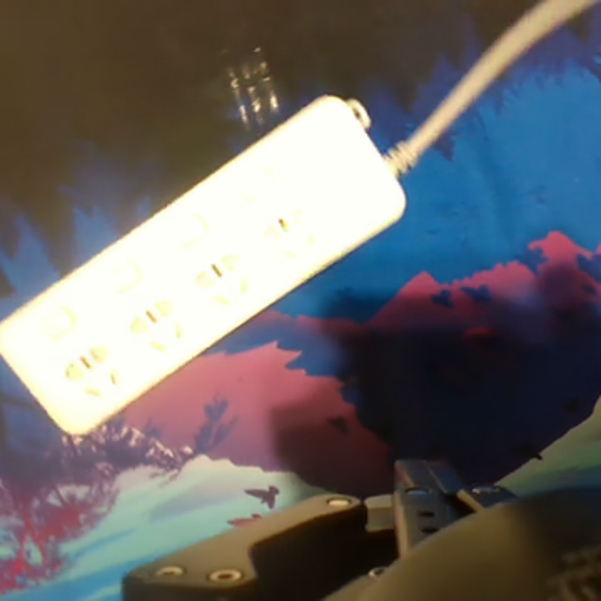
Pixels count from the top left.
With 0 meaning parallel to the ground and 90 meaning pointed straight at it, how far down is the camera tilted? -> 80 deg.
